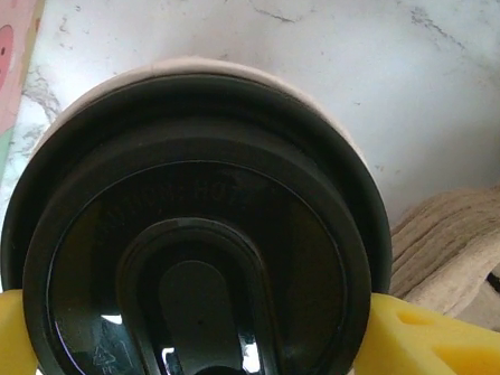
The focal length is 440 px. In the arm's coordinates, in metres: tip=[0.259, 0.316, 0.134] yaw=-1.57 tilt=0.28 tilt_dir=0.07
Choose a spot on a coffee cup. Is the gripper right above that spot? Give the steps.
Coffee cup: pixel (192, 202)
Going straight down, the gripper lands at: (194, 316)
Gap right in the picture ≈ 0.000 m
Gap up in the picture ≈ 0.028 m
Picture right, in the arm's axes = (cos(yaw), sin(yaw)) = (cos(-1.57), sin(-1.57)) = (0.001, -1.000)
Picture up, in the arm's axes = (-sin(yaw), cos(yaw)) = (1.000, 0.001)
Move = gap right · picture right + gap up · picture up = 0.000 · (0.001, -1.000) + 0.028 · (1.000, 0.001) = (0.028, 0.000) m
Target = tip + move = (0.259, 0.316) + (0.028, 0.000) = (0.287, 0.316) m
Length of the move = √(0.028² + 0.000²) = 0.028 m
Lined up (within 0.02 m)? 0.028 ≥ 0.02, so no
